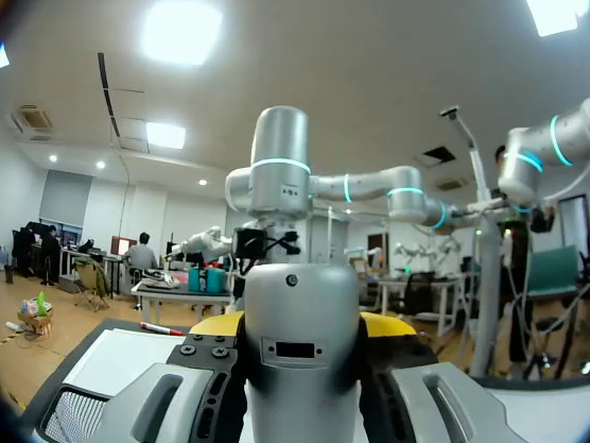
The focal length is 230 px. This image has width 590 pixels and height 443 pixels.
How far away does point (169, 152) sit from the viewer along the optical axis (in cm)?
324.9

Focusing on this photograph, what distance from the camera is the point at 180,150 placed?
10.563 ft

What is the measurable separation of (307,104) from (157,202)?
12.344 ft

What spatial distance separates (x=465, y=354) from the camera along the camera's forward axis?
148.9 cm

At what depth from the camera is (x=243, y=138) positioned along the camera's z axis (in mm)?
2965

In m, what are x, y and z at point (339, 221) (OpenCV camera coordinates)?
(1.066, 0.002, 5.383)

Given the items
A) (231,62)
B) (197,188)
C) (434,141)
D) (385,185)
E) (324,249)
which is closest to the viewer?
(385,185)

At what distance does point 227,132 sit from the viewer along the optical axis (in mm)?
2795

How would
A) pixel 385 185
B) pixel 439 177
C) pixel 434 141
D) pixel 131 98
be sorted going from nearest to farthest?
1. pixel 385 185
2. pixel 131 98
3. pixel 434 141
4. pixel 439 177

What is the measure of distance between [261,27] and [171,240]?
4262 millimetres

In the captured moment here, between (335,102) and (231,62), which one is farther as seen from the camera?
(335,102)

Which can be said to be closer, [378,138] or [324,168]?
[378,138]

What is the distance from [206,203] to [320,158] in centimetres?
280.4

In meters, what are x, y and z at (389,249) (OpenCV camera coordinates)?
(2.379, 0.704, 5.275)

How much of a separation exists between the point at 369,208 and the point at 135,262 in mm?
4914

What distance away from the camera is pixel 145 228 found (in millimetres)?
3983

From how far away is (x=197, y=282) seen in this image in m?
1.405

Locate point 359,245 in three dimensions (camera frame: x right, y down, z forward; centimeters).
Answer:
(163.9, 63.1, 557.9)

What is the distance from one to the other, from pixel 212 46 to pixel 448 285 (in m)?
3.607

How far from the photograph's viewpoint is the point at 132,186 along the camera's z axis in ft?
13.025

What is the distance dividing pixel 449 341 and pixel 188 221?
5.066 meters

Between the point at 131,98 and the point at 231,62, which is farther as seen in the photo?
the point at 131,98

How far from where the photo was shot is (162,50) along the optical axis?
125.0 centimetres
